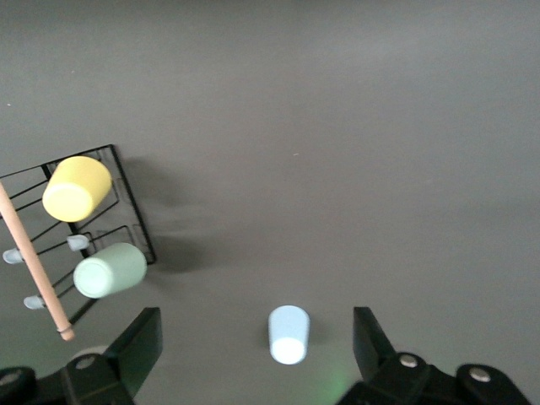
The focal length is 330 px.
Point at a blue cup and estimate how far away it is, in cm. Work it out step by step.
Position in the image: (288, 334)
Edge pixels: (289, 305), (289, 364)
Size in the image = 364 - 305 = 59 px
True size: about 10.5 cm
Distance from the camera = focal length * true size / size in the image = 330 * 10.5 / 59 = 58.7 cm
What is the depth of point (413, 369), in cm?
10.0
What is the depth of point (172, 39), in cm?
49.5
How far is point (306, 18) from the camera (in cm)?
47.9
